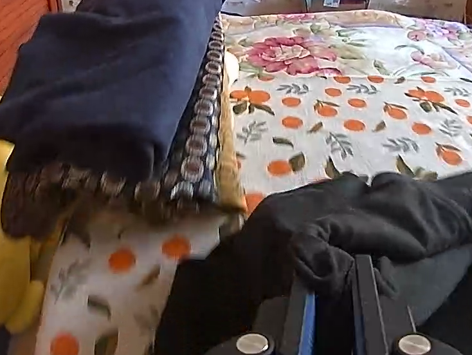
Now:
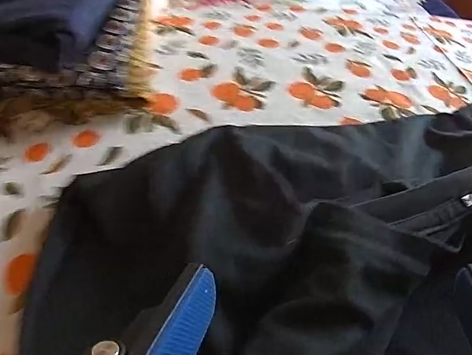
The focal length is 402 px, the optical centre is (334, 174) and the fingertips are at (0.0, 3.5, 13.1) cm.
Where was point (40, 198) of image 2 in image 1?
[132, 317]
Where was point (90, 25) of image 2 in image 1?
[173, 127]
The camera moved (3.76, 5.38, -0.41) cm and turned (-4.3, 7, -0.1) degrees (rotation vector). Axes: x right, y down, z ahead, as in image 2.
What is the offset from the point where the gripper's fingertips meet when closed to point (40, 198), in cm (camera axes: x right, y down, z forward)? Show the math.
In image 1: (132, 317)
Lens distortion: too large to triangulate
Estimated depth ≈ 19.4 cm
Right of the camera ≈ -17.7 cm
Down from the camera ≈ 1.5 cm
From the fingertips = (right, down, depth) - fingertips = (-17.7, 1.5, 19.4) - (0.0, 3.5, 13.1) = (-17.7, -2.0, 6.3) cm
Between the fingers? no
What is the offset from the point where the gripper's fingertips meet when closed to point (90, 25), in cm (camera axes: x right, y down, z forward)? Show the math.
In image 1: (173, 127)
Lens distortion: too large to triangulate
Estimated depth ≈ 21.9 cm
Right of the camera ≈ -16.4 cm
Down from the camera ≈ -10.0 cm
From the fingertips = (right, down, depth) - fingertips = (-16.4, -10.0, 21.9) - (0.0, 3.5, 13.1) = (-16.4, -13.5, 8.8) cm
Between the fingers? no
